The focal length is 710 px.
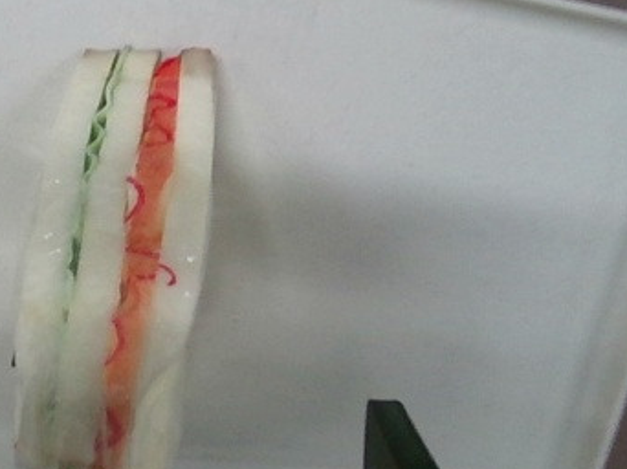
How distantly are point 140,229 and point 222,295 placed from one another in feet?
0.282

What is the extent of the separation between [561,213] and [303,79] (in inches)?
4.31

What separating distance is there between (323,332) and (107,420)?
0.367 ft

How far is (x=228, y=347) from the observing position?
27.4 cm

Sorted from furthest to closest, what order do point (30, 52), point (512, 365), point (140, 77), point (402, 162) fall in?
point (512, 365) → point (402, 162) → point (30, 52) → point (140, 77)

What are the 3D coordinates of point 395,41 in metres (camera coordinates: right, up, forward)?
(0.028, 0.068, 0.253)

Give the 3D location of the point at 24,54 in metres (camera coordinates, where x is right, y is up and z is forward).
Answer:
(-0.101, 0.063, 0.234)

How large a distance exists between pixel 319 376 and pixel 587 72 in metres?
0.149

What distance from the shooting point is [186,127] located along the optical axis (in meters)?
0.201

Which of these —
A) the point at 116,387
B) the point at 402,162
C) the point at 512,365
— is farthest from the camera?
the point at 512,365

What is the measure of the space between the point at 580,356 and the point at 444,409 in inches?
2.21

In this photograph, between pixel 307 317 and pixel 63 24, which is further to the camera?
pixel 307 317

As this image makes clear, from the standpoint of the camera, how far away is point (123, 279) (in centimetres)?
18.3

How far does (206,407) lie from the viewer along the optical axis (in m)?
0.280

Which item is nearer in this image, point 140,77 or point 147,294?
point 147,294

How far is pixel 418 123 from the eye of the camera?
262 mm

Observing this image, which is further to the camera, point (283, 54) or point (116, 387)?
point (283, 54)

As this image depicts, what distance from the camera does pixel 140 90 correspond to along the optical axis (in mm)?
208

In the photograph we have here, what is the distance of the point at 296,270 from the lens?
0.886 feet

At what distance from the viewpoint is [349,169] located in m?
0.263

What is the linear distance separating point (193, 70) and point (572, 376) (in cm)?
19.1

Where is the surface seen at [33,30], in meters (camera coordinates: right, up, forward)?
(-0.097, 0.071, 0.232)

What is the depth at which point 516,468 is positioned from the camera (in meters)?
0.306
